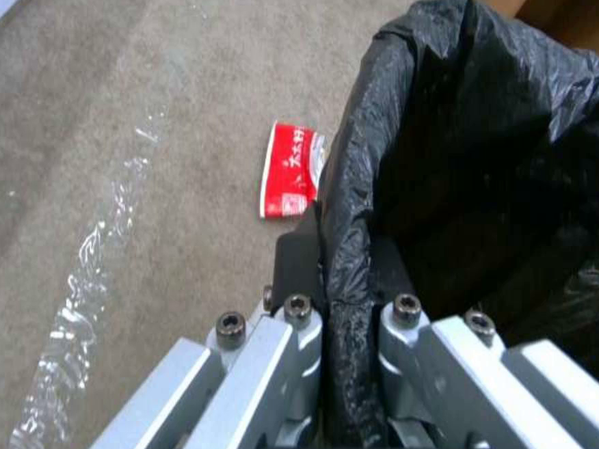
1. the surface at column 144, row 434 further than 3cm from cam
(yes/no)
Yes
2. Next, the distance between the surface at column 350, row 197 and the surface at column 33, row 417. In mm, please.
I'd say 362mm.
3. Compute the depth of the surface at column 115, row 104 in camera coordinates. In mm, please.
Somewhere near 492mm.
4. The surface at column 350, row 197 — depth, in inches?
The camera is 4.0in from the surface at column 350, row 197.
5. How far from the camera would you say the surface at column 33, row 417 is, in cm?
30.6cm, roughly.
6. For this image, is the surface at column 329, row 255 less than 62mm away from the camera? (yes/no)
No
